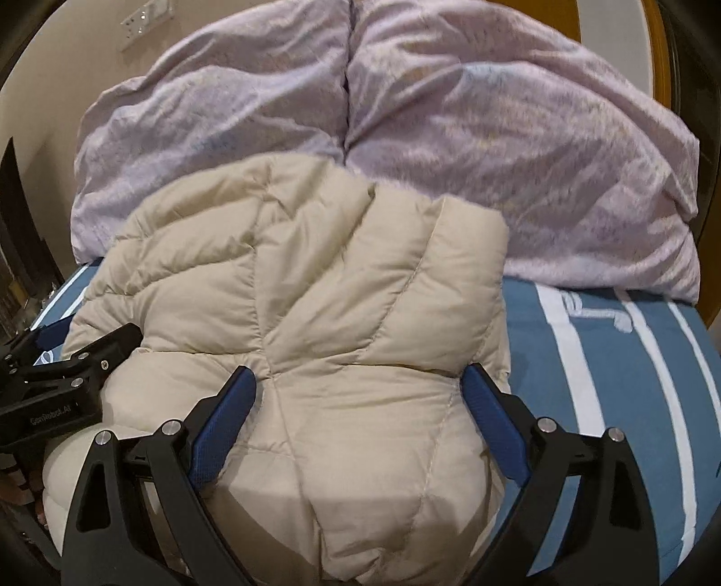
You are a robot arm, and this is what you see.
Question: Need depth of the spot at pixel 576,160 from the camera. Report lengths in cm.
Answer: Approximately 17.8 cm.

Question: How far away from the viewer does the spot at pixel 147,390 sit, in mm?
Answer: Roughly 90 mm from the viewpoint.

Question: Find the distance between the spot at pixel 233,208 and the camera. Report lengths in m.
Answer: Estimated at 0.141 m.

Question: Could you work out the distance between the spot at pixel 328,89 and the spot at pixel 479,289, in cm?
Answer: It's about 28.6 cm.

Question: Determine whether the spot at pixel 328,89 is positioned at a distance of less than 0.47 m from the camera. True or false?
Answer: true

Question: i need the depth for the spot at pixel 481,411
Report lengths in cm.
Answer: Maybe 8.6 cm.

